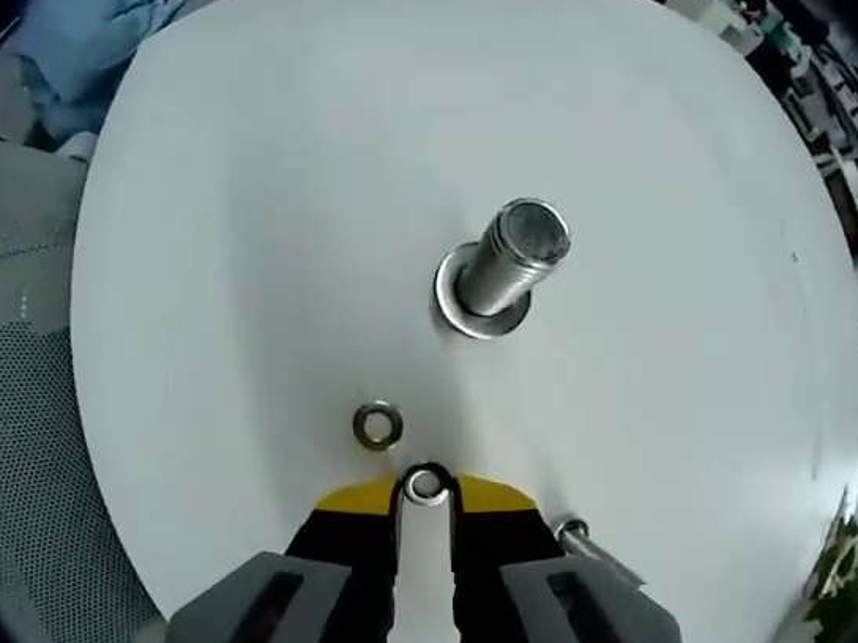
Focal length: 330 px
### How wide does the loose washer at (379, 424) measure? Answer in cm. Reply in plain English.
About 2 cm.

